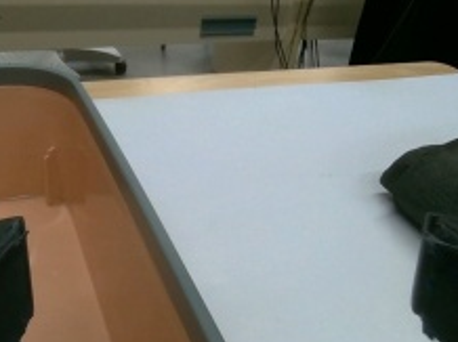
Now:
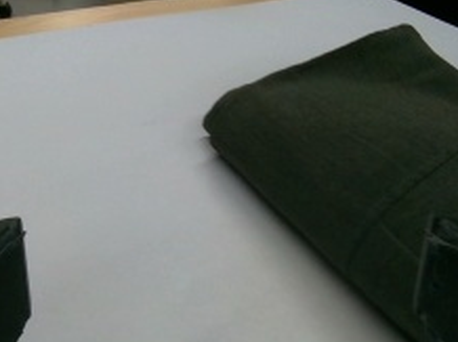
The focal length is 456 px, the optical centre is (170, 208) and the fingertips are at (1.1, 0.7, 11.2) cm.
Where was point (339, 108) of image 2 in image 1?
out of view
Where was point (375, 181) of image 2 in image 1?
out of view
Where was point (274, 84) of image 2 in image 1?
out of view
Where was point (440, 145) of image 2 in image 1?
out of view
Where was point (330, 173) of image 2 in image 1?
out of view
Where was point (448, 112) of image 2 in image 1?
out of view
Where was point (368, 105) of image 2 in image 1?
out of view
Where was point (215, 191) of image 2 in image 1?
[397, 242]
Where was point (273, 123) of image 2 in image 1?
out of view
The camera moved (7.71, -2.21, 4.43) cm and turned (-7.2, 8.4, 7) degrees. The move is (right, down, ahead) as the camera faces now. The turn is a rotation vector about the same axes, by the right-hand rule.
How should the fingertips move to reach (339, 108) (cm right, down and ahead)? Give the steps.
Match in image 1: out of view, so can't triangulate
Depth by eye: about 25.9 cm
Right of the camera = (x - centre x) * depth / focal length = (339 - 170) * 25.9 / 456 = 9.6 cm
Down from the camera = (y - centre y) * depth / focal length = (108 - 208) * 25.9 / 456 = -5.7 cm
Offset = (right, down, depth) - fingertips = (9.6, -5.7, 25.9) - (1.1, 0.7, 11.2) = (8.5, -6.4, 14.7) cm
Between the fingers? no
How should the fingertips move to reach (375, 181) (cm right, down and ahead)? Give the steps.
Match in image 1: out of view, so can't triangulate
Depth by eye: about 21.7 cm
Right of the camera = (x - centre x) * depth / focal length = (375 - 170) * 21.7 / 456 = 9.8 cm
Down from the camera = (y - centre y) * depth / focal length = (181 - 208) * 21.7 / 456 = -1.3 cm
Offset = (right, down, depth) - fingertips = (9.8, -1.3, 21.7) - (1.1, 0.7, 11.2) = (8.7, -2.0, 10.5) cm
Between the fingers? no
